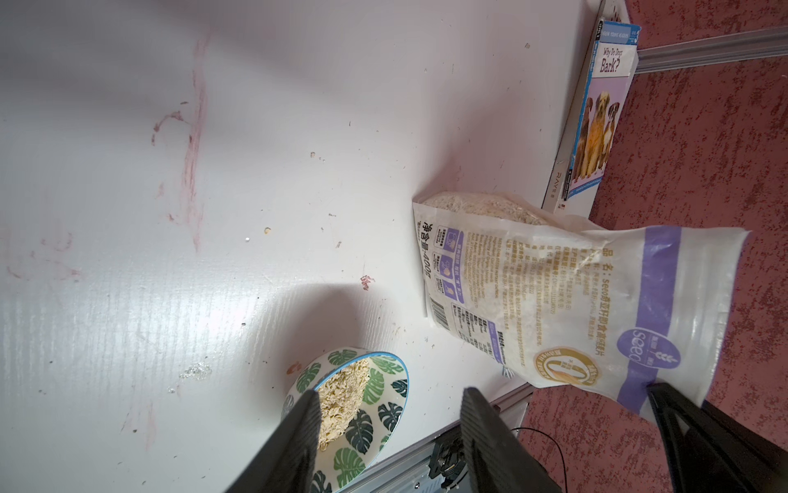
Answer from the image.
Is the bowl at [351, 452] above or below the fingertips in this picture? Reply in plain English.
In the picture, the bowl at [351, 452] is below the fingertips.
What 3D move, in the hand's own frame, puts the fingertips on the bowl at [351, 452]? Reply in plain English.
Go 36 mm to the left, 184 mm down and 82 mm forward.
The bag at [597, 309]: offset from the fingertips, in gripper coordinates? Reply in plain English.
The hand-frame displacement from the fingertips to the bag at [597, 309] is 135 mm to the right, 28 mm down and 81 mm forward.
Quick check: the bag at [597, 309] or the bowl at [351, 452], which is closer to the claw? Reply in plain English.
The bag sits closer.
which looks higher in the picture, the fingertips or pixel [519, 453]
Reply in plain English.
The fingertips are higher in the picture.
